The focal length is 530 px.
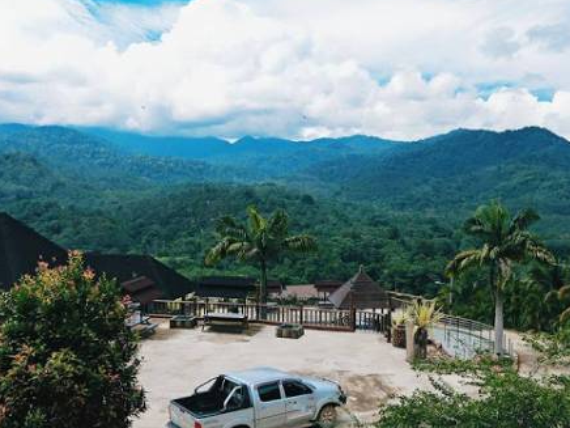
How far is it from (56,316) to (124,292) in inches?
673

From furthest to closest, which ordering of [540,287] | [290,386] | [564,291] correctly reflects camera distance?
1. [540,287]
2. [564,291]
3. [290,386]

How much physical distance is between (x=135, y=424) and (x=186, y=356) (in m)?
5.47

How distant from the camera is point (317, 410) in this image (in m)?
10.4

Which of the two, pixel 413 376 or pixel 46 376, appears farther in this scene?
pixel 413 376

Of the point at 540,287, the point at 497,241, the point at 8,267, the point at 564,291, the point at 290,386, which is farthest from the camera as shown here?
the point at 540,287

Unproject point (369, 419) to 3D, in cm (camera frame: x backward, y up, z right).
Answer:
(-1115, -434, 178)

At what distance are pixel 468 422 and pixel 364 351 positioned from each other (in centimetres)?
1299

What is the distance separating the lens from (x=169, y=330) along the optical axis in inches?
784

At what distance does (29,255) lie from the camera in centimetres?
1663

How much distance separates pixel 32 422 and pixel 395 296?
18217 mm

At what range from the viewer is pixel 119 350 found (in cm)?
539

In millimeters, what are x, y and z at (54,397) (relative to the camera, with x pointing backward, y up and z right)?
(-4798, -1672, -2104)

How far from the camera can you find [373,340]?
18.4m

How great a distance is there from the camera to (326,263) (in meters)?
75.0

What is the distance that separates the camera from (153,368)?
14.8m

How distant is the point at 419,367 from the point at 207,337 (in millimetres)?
14137

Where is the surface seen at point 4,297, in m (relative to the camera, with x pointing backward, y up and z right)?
(-5.37, -0.86, -2.86)

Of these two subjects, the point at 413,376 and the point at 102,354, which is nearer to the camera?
the point at 102,354

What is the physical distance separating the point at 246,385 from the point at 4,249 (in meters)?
9.93

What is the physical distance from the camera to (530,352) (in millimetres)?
19346

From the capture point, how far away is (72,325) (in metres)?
5.15
